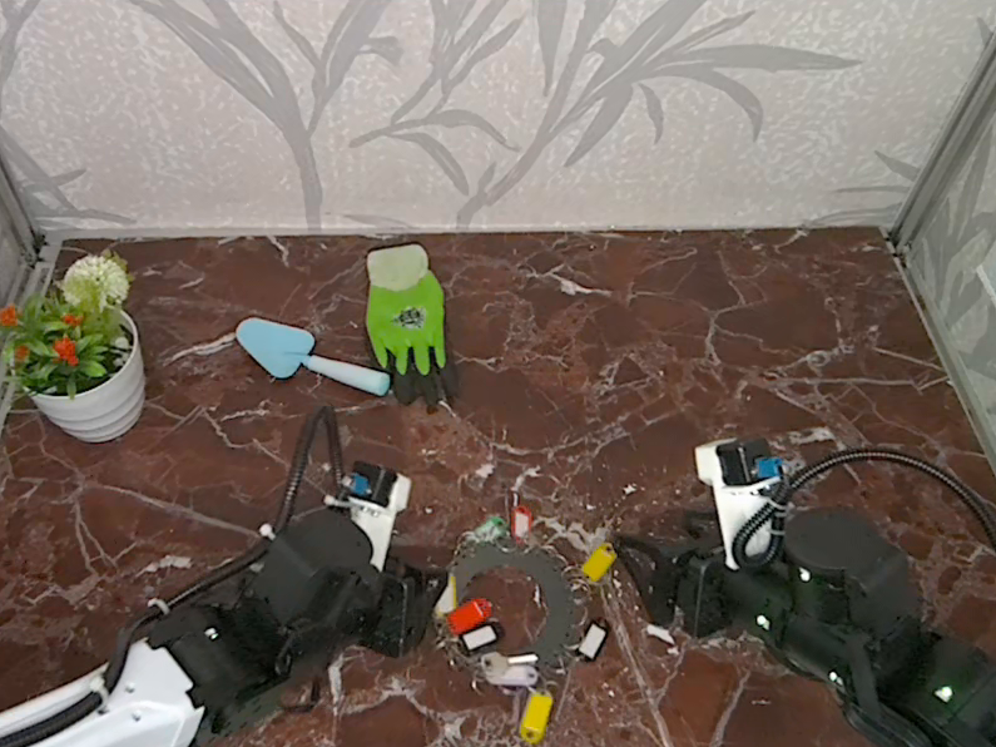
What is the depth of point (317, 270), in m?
1.202
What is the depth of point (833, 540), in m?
0.589
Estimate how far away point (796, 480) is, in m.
0.661
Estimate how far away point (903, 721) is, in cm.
55.8
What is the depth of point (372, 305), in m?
1.137
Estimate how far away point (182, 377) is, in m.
1.091
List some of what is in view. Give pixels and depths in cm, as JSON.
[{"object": "green work glove", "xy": [406, 308], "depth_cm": 113.6}, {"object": "potted flower plant", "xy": [73, 351], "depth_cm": 91.8}]
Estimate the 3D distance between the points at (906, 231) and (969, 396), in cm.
24.1
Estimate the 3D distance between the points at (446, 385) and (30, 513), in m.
0.471
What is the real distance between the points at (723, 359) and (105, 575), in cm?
73.3
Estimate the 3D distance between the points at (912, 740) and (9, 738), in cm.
51.5
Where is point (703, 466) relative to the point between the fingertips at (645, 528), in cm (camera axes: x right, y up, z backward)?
2.5, 6.5, 8.0
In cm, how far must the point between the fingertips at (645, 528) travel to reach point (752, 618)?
13.1
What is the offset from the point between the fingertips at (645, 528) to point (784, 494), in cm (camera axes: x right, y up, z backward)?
7.1, 5.1, 11.9
